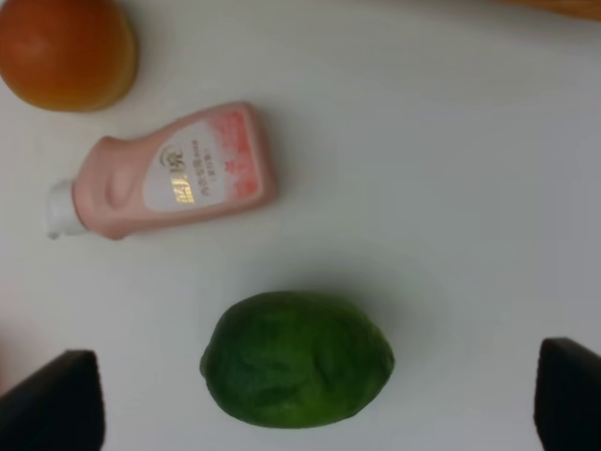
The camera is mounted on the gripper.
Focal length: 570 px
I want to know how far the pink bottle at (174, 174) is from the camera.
27.8 centimetres
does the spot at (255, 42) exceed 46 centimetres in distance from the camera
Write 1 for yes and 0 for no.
0
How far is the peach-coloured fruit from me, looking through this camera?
26.8 centimetres
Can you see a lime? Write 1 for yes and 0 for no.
1
